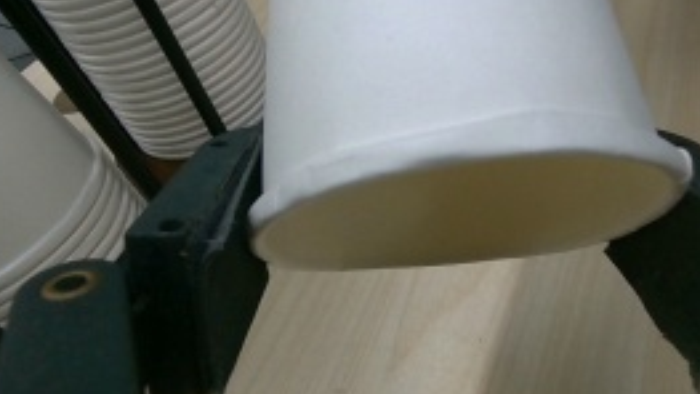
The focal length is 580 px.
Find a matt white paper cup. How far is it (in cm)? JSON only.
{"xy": [464, 147], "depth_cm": 5.5}
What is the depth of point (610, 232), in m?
0.08
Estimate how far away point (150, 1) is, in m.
0.19
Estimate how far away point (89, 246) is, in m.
0.18
